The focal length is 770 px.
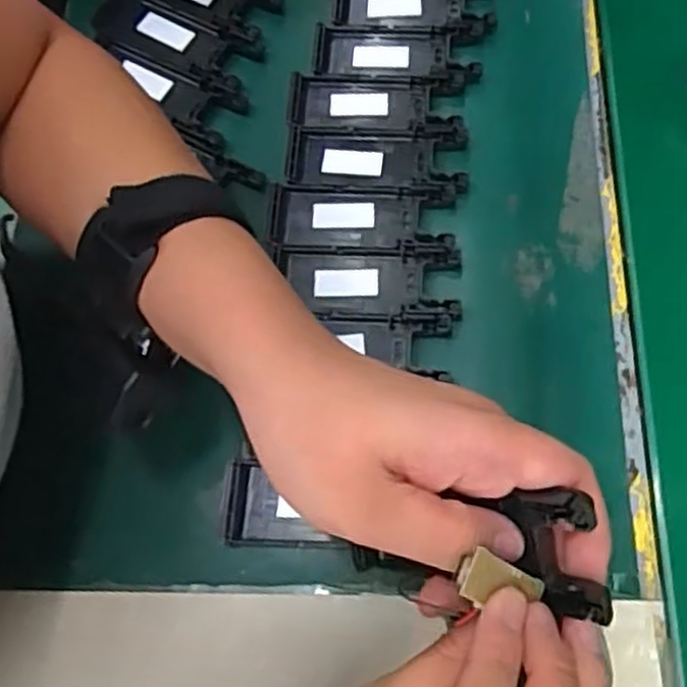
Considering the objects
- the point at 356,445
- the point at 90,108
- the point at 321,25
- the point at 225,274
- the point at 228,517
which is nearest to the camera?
the point at 356,445

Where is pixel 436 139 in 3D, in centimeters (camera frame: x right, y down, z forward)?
(5.5, -12.1, 44.0)

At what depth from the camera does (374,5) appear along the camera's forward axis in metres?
0.481

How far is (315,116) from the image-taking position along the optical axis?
18.03 inches

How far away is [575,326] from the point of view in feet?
1.348

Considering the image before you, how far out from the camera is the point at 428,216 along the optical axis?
42.5cm

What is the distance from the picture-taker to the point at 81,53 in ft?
1.078

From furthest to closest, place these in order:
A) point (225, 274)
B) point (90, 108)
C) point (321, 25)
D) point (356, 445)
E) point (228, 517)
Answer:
1. point (321, 25)
2. point (228, 517)
3. point (90, 108)
4. point (225, 274)
5. point (356, 445)

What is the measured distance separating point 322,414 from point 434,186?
0.730ft

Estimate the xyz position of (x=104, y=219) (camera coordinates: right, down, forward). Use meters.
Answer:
(-0.092, -0.049, 0.301)

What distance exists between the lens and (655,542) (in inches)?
15.03

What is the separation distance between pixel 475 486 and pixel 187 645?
19.9 centimetres

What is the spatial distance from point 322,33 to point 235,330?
0.280 metres

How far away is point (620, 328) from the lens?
0.414 meters

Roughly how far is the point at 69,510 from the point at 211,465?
70 millimetres

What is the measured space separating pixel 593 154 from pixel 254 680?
336 millimetres

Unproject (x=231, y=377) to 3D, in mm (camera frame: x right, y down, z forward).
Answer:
(-38, 11, 269)

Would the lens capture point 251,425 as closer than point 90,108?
Yes

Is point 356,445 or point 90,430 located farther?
point 90,430

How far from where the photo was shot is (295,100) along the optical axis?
1.496ft

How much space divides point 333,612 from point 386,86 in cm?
29.6

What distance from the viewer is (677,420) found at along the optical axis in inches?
30.98

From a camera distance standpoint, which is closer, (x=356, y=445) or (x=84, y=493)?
(x=356, y=445)
